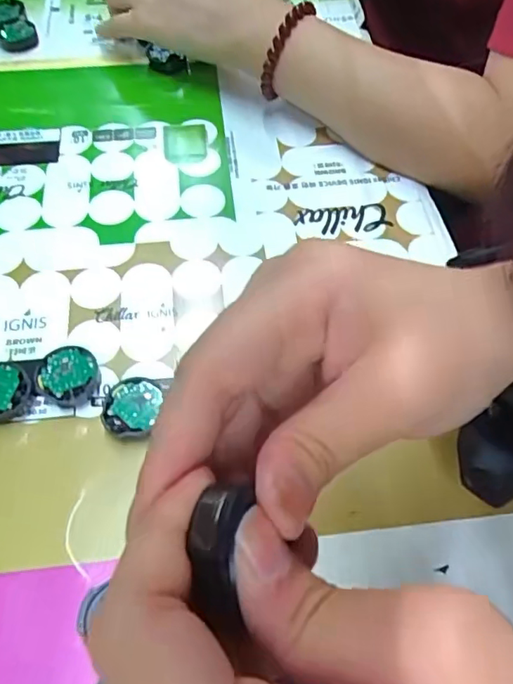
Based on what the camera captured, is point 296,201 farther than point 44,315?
Yes

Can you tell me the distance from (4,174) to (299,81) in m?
0.199

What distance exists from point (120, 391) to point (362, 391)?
165mm

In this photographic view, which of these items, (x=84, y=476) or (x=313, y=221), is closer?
(x=84, y=476)

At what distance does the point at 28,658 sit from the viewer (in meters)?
0.219

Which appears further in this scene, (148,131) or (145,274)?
(148,131)

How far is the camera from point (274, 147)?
14.40 inches

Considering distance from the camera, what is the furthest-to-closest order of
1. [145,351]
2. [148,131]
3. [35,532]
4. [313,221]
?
[148,131] → [313,221] → [145,351] → [35,532]

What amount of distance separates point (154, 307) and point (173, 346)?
2.6cm

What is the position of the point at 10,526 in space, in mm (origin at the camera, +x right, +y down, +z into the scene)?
(-108, 81, 243)

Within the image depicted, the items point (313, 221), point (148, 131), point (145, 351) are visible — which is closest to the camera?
point (145, 351)

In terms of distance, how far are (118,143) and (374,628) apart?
0.346 metres

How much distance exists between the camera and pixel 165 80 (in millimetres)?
395

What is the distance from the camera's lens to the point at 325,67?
1.104 feet

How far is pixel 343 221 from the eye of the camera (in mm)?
334

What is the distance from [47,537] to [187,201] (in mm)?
203

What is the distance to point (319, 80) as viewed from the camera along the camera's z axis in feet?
1.123

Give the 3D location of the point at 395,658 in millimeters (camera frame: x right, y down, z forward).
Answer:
(22, 49, 87)

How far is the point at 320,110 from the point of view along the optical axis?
1.175ft

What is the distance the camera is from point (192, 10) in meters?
0.349

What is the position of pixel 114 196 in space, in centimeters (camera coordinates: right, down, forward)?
(-8.9, -9.1, 34.0)

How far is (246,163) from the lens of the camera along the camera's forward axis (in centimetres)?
35.5

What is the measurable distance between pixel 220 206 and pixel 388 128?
0.378 ft
